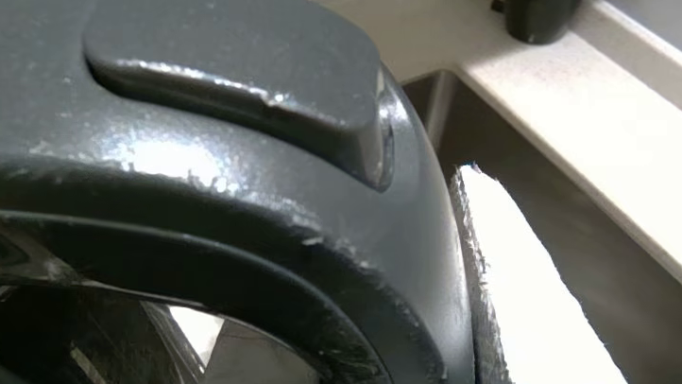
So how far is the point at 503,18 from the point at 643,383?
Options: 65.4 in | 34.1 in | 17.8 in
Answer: 17.8 in
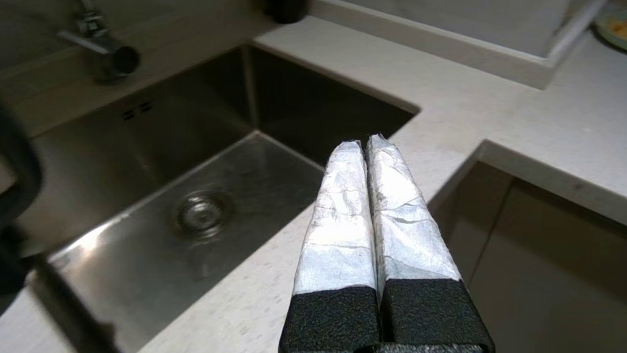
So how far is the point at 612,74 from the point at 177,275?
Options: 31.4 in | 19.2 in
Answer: 31.4 in
